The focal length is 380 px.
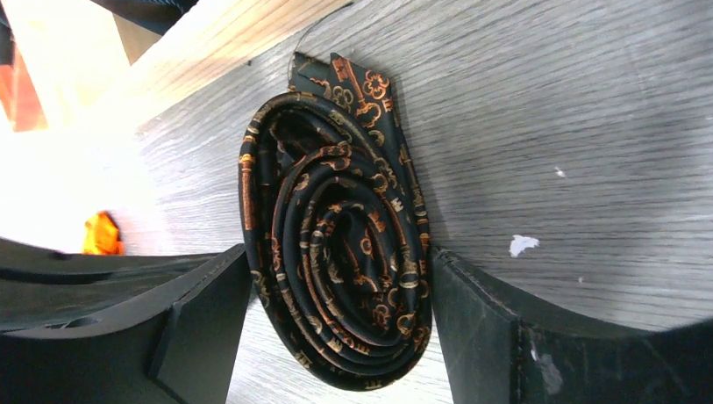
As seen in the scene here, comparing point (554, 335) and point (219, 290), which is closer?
point (554, 335)

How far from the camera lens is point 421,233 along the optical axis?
0.137 metres

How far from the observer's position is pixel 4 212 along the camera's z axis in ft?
1.692

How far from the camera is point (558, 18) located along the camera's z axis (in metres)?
0.102

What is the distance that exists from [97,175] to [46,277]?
0.371 metres

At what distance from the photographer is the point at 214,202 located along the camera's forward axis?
263 mm

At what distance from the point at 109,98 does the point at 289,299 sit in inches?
6.21

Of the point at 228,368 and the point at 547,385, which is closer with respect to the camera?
the point at 547,385

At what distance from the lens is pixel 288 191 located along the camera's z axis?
134 millimetres

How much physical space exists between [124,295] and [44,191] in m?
0.553

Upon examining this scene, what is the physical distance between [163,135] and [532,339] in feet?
0.963

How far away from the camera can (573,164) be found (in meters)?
0.110

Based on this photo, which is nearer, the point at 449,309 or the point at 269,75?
the point at 449,309

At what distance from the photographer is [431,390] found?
6.86 inches

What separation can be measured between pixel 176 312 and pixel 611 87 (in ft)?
0.393

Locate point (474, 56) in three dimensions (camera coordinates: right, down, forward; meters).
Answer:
(0.037, -0.045, 0.119)

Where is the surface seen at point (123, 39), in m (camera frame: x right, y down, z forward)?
(-0.110, -0.076, 0.175)

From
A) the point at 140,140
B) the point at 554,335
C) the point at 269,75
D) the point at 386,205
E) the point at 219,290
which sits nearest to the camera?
the point at 554,335

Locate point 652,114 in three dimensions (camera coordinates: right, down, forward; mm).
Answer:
(73, -21, 95)

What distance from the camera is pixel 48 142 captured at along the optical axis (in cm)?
54.0

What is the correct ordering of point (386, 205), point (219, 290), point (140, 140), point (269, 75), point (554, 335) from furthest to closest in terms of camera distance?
point (140, 140)
point (269, 75)
point (386, 205)
point (219, 290)
point (554, 335)

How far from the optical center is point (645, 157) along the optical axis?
0.322ft

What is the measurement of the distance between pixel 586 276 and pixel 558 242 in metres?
0.012
